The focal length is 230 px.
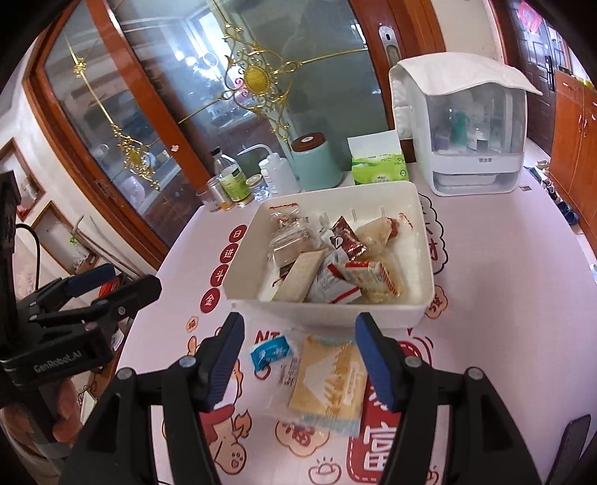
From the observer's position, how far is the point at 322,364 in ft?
0.89

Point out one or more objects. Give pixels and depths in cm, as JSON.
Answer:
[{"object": "yellow cracker packet", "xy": [330, 381], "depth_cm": 25.6}]

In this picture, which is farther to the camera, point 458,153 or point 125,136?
point 125,136

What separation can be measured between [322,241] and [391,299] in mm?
148

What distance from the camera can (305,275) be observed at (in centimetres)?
34.4

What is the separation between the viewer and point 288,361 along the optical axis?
12.81 inches

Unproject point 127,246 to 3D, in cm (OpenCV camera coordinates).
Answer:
(-116.2, -7.2, 121.9)

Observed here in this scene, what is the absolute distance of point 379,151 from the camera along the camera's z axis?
1.536 ft

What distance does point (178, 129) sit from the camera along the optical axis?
22.42 inches

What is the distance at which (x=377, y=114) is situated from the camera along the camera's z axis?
48.9 cm

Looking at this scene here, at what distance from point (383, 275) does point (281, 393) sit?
20.0cm

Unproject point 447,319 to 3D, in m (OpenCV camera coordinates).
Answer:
(0.216, 0.091, 0.273)

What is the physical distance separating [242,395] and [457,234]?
1.542 feet

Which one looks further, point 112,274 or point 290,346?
point 290,346

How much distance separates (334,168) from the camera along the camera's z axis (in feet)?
1.76

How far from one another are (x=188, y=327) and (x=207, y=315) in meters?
0.06

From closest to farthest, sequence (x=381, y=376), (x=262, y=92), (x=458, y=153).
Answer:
(x=381, y=376) < (x=458, y=153) < (x=262, y=92)

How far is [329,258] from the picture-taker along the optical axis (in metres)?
0.36
